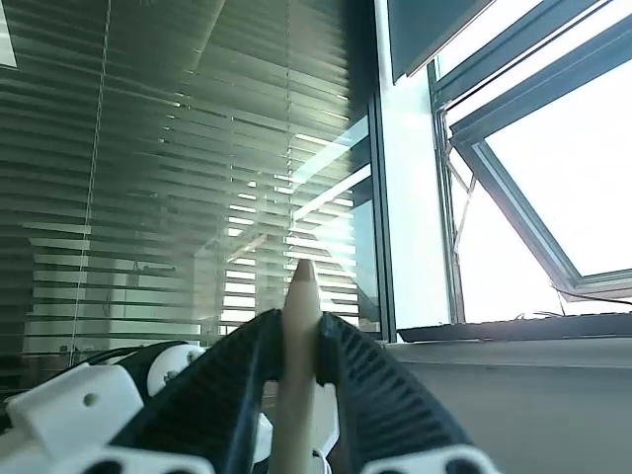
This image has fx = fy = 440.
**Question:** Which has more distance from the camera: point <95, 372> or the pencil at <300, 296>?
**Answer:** That's point <95, 372>.

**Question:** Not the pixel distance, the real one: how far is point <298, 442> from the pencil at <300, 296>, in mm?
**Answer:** I get 39 millimetres.

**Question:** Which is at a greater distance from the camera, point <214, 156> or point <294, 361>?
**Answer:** Farther: point <214, 156>

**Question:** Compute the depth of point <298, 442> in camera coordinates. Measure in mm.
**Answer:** Looks like 121 millimetres.

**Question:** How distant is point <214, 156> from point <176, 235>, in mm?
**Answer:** 156 millimetres or so.

